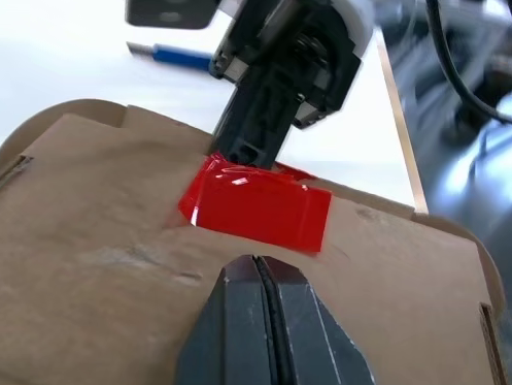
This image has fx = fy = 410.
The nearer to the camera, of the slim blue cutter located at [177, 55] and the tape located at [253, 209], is the tape.
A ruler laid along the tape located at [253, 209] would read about 4.4 cm.
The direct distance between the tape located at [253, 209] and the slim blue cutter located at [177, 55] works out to 27.6 cm.
